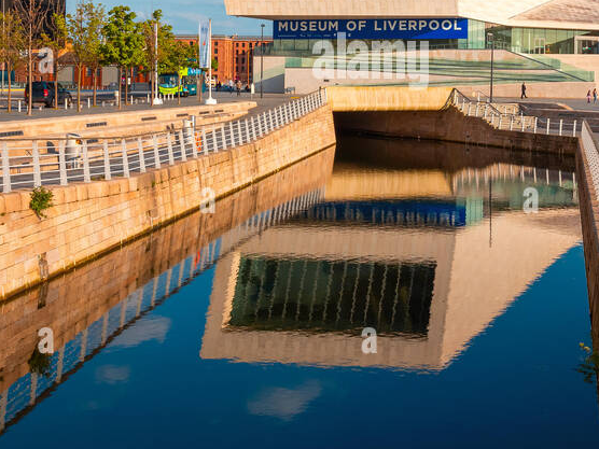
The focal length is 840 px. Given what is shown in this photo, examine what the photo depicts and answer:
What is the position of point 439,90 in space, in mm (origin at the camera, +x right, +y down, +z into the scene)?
(9657, -9201, 56631)

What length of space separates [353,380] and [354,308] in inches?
179

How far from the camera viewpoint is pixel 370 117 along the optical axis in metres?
64.4

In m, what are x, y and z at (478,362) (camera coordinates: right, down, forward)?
(3.13, 2.37, 14.72)

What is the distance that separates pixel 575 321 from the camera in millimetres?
16906

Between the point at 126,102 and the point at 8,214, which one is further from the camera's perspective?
the point at 126,102

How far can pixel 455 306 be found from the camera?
1865cm

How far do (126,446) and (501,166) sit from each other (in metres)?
37.0

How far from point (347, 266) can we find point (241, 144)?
12.4 meters

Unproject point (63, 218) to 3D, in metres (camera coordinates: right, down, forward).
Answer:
(-4.99, -0.19, 18.42)

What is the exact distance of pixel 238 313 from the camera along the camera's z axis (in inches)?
709

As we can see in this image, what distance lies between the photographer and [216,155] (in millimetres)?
29938

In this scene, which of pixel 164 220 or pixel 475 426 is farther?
pixel 164 220

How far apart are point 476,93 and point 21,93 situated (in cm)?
3582

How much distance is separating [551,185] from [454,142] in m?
20.3

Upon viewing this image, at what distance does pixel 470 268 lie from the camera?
72.9ft

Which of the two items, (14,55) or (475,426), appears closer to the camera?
(475,426)

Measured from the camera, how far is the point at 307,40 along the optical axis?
235 feet

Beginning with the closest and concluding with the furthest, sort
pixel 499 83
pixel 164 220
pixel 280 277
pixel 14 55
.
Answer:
pixel 280 277 < pixel 164 220 < pixel 14 55 < pixel 499 83

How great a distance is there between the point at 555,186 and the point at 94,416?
29213 millimetres

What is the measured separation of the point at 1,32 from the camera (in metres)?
54.1

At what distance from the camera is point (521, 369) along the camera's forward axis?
14.2 m

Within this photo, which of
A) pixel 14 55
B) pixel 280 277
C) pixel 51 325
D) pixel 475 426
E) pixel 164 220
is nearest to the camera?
pixel 475 426
